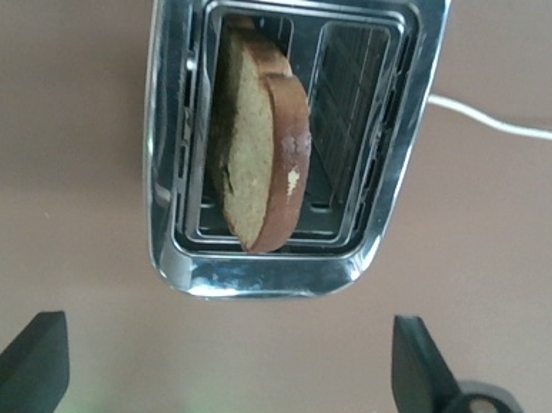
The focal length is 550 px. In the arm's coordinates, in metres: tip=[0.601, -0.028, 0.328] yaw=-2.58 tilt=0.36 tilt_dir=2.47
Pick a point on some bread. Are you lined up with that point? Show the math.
Bread: pixel (258, 154)
Spot straight below the gripper: (214, 110)
Error right in the picture: about 0.020 m
Error up in the picture: about -0.006 m
Picture right, in the arm's axes = (cos(yaw), sin(yaw)) = (cos(-2.58), sin(-2.58)) = (-0.846, -0.533)
Picture up, in the arm's axes = (-sin(yaw), cos(yaw)) = (0.533, -0.846)
Move = error right * picture right + error up * picture up = 0.020 * (-0.846, -0.533) + (-0.006) * (0.533, -0.846) = (-0.020, -0.006) m
New position = tip + move = (0.601, -0.028) + (-0.020, -0.006) = (0.581, -0.034) m
Distance to move = sqrt((-0.020)^2 + (-0.006)^2) = 0.021 m
Lined up (within 0.02 m)? 0.021 >= 0.02, so no
